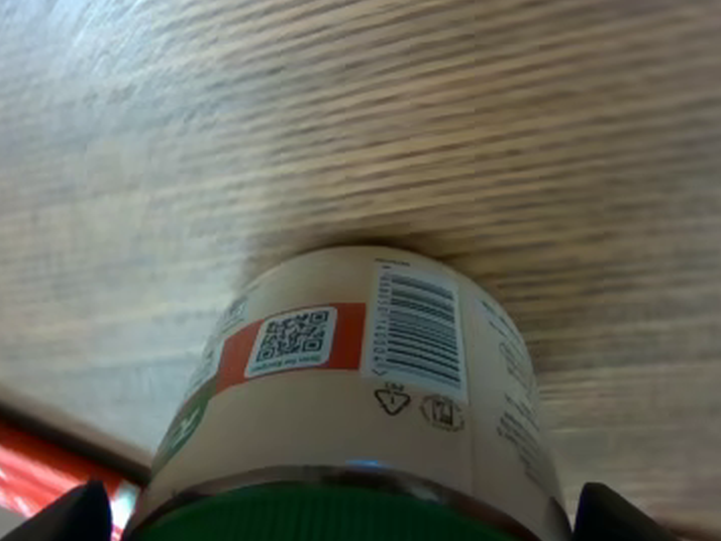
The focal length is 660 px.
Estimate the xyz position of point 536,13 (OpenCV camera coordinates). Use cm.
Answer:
(2.7, -4.0, 10.4)

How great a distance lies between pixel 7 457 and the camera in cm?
16.7

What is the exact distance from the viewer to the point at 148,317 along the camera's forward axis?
0.481 ft

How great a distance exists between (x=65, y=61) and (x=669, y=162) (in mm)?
109

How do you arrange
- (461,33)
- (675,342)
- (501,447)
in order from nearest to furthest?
(501,447) → (461,33) → (675,342)

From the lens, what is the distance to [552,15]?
103 millimetres

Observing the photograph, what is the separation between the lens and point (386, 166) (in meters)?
0.120

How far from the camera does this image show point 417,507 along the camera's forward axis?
0.222 feet

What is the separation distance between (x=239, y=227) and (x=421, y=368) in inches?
2.29

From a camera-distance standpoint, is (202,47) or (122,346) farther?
(122,346)

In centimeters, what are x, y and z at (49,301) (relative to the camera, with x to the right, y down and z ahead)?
(-7.2, 0.7, 14.8)

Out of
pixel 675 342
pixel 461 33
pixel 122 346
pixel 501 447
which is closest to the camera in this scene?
pixel 501 447

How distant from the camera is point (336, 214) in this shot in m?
0.127

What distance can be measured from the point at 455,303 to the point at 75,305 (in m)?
0.090

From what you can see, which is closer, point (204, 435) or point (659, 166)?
point (204, 435)

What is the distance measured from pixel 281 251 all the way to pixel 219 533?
0.240 feet

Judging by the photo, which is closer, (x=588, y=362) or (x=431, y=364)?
(x=431, y=364)

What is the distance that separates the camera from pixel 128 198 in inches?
5.17

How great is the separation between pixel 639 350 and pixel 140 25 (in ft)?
0.369

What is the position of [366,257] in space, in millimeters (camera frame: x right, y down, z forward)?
(1, -2, 118)

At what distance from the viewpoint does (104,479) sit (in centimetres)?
17.0

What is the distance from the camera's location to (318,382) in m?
0.083

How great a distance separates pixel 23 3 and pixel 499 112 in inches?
3.39
